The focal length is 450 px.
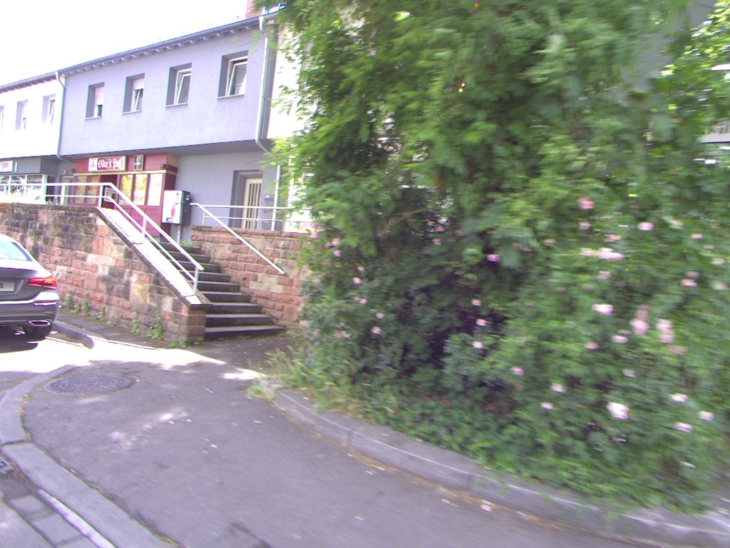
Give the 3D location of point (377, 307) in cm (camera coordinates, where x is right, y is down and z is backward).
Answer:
(11, 28, -389)

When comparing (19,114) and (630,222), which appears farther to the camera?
(19,114)

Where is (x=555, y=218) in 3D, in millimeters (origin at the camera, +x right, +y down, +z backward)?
(1266, -354, -2933)

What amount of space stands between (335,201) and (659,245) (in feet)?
7.67

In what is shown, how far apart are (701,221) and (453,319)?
1.91 metres

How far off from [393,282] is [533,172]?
1427 millimetres

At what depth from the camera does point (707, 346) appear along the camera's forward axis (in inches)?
105

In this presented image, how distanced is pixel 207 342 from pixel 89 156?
48.0 feet

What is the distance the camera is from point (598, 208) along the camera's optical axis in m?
2.81

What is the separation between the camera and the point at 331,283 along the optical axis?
439cm

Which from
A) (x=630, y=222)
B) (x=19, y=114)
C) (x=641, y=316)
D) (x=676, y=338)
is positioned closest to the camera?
(x=676, y=338)

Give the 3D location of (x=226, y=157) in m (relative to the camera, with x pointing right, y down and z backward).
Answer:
(-4.34, -3.53, -14.56)

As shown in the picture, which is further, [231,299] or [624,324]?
[231,299]

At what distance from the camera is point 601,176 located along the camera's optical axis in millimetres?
2682

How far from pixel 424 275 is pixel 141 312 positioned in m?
5.42

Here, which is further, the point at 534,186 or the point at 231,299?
the point at 231,299

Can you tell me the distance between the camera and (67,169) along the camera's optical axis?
20272mm

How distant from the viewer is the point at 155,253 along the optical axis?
765 centimetres

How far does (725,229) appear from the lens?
304 centimetres

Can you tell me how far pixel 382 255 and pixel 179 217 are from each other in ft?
41.0

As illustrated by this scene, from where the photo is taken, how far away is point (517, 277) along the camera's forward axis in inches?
118

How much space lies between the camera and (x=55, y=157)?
19.4 m

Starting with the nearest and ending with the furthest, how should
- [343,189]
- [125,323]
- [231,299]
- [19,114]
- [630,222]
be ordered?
[630,222]
[343,189]
[125,323]
[231,299]
[19,114]
